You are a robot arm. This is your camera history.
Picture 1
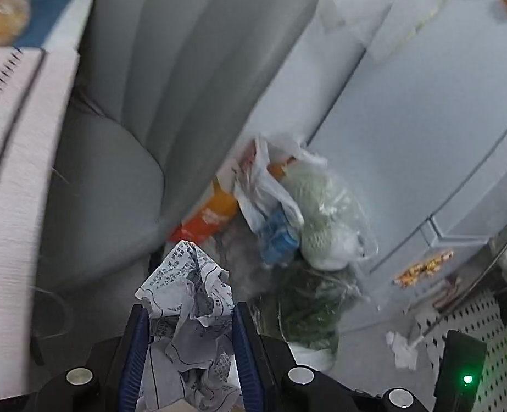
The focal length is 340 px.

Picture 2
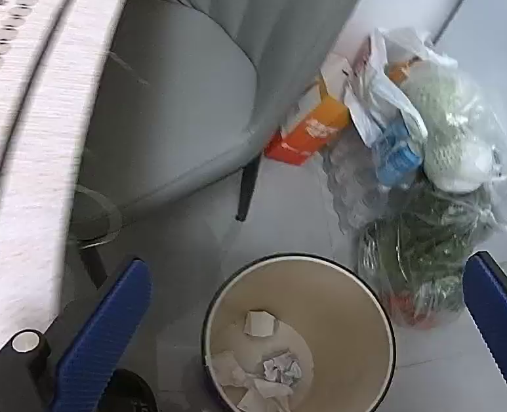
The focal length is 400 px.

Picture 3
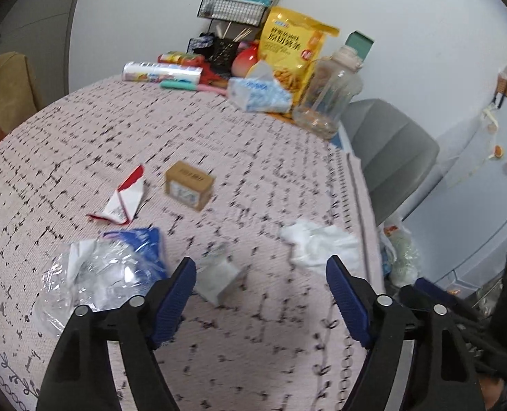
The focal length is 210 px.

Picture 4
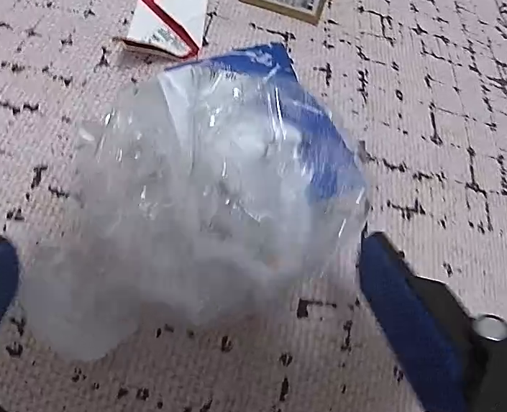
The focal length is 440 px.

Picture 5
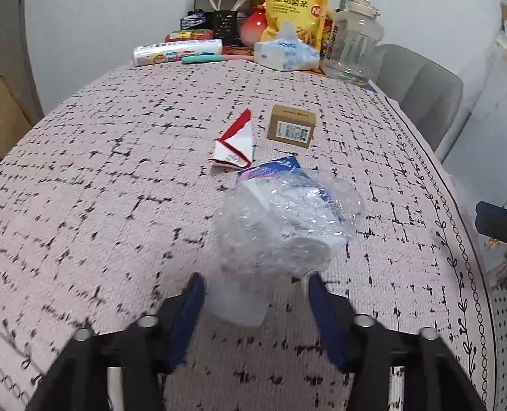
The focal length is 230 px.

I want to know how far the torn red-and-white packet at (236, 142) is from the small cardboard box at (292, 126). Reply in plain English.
The distance is about 5.9 centimetres.
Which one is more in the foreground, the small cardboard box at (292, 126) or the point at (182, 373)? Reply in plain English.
Looks like the point at (182, 373).
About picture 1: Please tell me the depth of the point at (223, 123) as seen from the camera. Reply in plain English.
45.6 centimetres.
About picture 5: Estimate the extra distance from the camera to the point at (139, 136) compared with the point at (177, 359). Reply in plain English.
Roughly 16.2 centimetres.
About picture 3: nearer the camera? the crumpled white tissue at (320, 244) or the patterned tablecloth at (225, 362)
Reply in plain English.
The patterned tablecloth sits closer.
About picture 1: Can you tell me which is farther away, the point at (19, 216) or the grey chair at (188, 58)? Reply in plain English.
The grey chair at (188, 58) is further away.
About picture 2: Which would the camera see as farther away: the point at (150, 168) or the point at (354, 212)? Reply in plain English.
The point at (354, 212) is the farther one.
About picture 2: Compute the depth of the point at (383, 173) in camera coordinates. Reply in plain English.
It's about 83.9 centimetres away.
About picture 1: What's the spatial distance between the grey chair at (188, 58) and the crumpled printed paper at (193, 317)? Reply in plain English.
Best guess: 54.4 centimetres.
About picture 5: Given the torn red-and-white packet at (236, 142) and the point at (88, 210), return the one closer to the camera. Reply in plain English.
The point at (88, 210).
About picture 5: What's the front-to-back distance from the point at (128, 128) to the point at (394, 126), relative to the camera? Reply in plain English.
Something like 10.3 centimetres.
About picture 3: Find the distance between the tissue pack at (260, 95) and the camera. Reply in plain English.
It's about 40.1 centimetres away.
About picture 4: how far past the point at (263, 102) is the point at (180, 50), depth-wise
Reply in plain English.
My estimate is 5.5 centimetres.
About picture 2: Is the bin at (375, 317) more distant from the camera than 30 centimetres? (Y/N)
Y
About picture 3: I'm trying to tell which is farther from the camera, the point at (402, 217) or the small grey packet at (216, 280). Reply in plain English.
Probably the point at (402, 217).
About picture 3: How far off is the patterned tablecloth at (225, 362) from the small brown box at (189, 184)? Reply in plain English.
I'd say 15.9 centimetres.
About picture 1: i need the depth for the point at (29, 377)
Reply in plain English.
About 11.2 centimetres.
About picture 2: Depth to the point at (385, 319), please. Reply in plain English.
Somewhere near 50.1 centimetres.
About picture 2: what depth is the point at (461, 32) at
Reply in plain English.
Maybe 84.7 centimetres.
